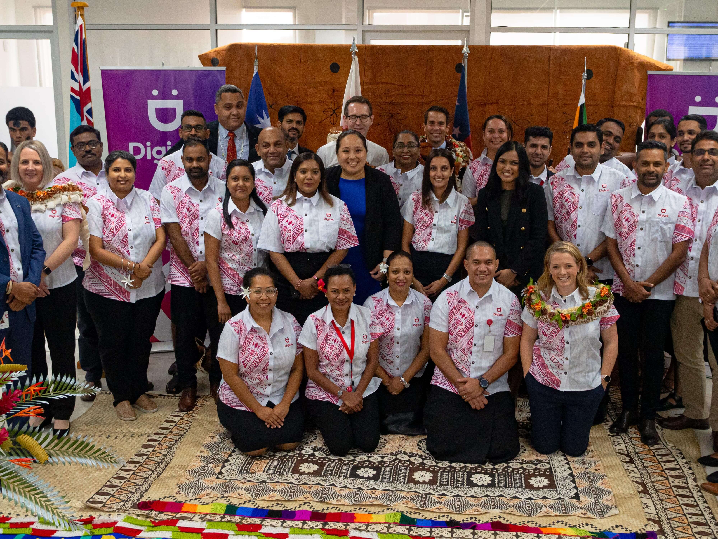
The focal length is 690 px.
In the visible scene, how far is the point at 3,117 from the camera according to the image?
8.68 meters

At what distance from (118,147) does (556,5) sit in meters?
5.25

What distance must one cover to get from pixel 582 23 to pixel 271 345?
5982mm

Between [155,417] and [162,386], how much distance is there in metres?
0.62

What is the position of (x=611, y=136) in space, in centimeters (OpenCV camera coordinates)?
(179, -95, 488)

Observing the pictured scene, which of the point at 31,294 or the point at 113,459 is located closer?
the point at 113,459

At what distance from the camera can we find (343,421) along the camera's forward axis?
400 cm

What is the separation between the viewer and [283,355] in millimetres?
3985

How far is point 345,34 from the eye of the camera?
8.18m

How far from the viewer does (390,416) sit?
4.27 metres

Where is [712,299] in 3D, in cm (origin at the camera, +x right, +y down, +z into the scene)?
(193, 16, 372)

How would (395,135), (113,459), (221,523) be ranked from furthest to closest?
1. (395,135)
2. (221,523)
3. (113,459)

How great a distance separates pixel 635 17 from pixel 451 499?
6536mm

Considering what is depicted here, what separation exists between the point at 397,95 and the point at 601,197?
6.79 feet

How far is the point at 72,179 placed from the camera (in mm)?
4639

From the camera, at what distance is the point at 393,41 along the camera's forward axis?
8124 mm

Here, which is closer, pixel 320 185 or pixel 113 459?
pixel 113 459

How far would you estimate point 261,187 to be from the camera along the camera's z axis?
15.2 ft

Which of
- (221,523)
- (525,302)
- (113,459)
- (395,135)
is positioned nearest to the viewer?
(113,459)

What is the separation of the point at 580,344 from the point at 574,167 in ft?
4.12

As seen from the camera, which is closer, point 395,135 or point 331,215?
point 331,215

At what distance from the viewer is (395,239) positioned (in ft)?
14.5

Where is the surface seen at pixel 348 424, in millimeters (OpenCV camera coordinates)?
(-57, 895, 4008)
